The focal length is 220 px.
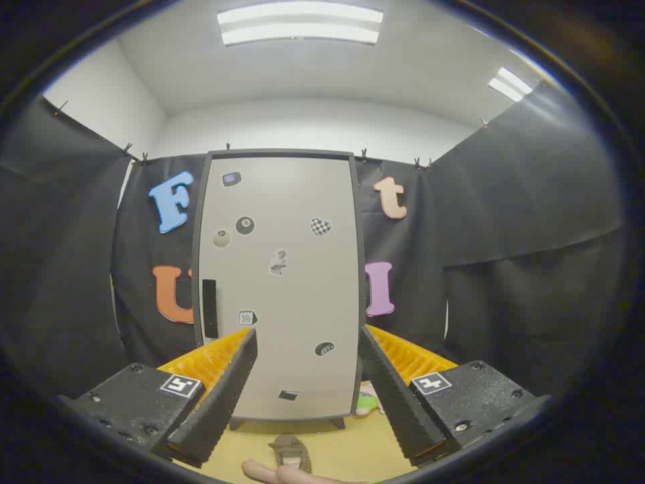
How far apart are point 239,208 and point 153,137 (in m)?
2.26

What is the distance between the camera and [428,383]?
6.6 cm

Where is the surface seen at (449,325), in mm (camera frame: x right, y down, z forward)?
(769, 548, 1057)

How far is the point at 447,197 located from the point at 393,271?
611mm

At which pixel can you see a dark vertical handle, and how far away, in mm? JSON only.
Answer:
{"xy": [209, 308], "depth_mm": 389}

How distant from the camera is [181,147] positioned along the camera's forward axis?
1601mm

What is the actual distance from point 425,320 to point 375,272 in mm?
466

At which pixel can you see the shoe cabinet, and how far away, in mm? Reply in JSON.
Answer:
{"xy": [279, 282], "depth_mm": 446}

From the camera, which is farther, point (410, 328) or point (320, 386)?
point (410, 328)

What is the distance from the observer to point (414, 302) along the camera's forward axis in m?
1.11

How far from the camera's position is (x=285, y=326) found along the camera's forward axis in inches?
16.79

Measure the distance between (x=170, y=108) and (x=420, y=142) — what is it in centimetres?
290.4

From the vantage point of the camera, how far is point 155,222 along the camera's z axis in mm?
877

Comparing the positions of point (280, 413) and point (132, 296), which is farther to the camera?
point (132, 296)

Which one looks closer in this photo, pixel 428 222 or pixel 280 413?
pixel 280 413

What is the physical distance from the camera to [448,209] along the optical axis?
1143mm

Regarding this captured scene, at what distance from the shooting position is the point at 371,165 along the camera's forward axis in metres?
1.27

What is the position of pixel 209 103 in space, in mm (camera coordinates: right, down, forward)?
(-1239, -1881, 1819)

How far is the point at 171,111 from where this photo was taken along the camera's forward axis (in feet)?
5.62

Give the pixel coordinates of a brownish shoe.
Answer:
(291, 452)
